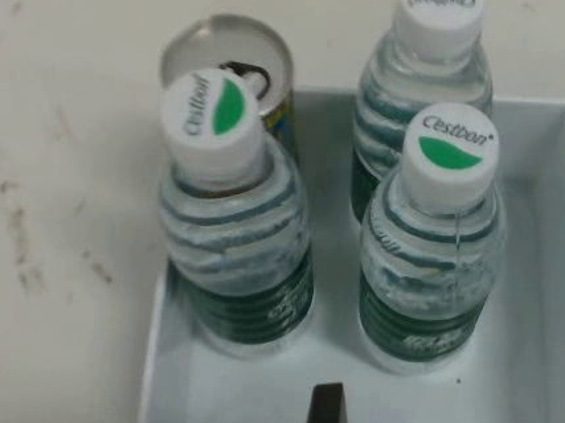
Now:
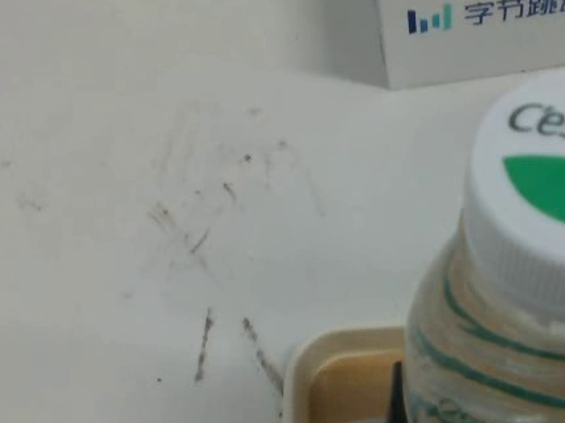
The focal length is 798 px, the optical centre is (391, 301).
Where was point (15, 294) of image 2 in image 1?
out of view
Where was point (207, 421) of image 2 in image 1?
out of view
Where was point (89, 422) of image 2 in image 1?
out of view
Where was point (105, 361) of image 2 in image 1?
out of view
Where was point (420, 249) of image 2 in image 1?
out of view
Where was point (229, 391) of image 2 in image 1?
out of view
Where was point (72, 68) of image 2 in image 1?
out of view
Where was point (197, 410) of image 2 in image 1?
out of view
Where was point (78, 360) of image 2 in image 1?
out of view
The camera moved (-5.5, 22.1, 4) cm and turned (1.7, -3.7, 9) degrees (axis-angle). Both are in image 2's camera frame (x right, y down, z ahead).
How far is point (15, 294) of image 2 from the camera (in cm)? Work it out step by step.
Match in image 1: out of view, so can't triangulate
Estimated depth ≈ 33.0 cm
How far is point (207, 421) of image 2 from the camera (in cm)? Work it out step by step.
Match in image 1: out of view, so can't triangulate
Estimated depth ≈ 30.0 cm
